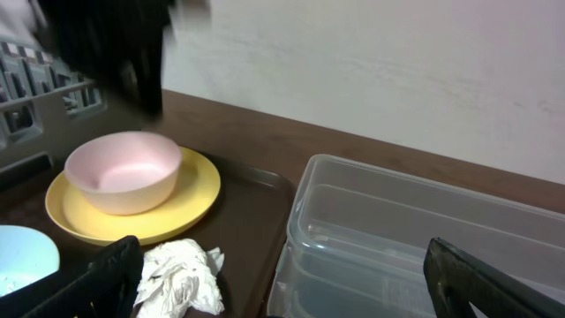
Give the vertical distance between the gripper's pointing direction and the napkin at 181,278 in the hand-mounted camera view. I need it in millimeters.
Down: 113 mm
With respect to the gripper, is the napkin at 181,278 located on the left or on the right?
Left
How far to go forward till I'm level with the napkin at 181,278 in millimeters?
About 97 mm
